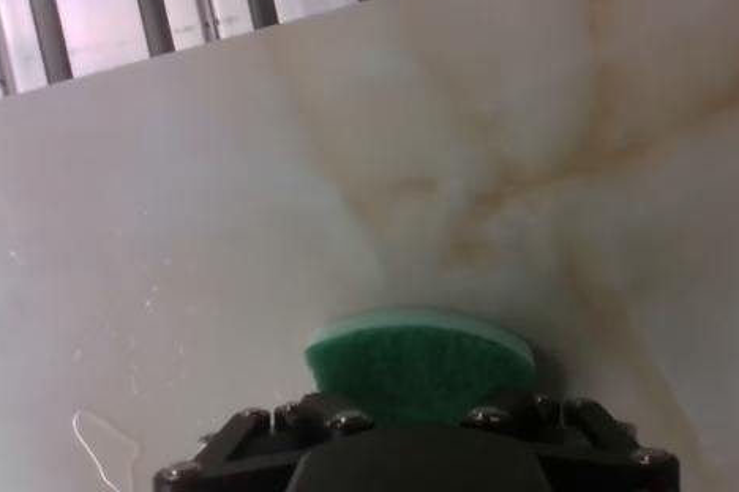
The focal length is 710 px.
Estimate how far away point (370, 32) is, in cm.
26.3
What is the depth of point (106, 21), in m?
0.266
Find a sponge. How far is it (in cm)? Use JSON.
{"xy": [412, 363], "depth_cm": 21.2}
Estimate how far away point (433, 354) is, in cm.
21.2
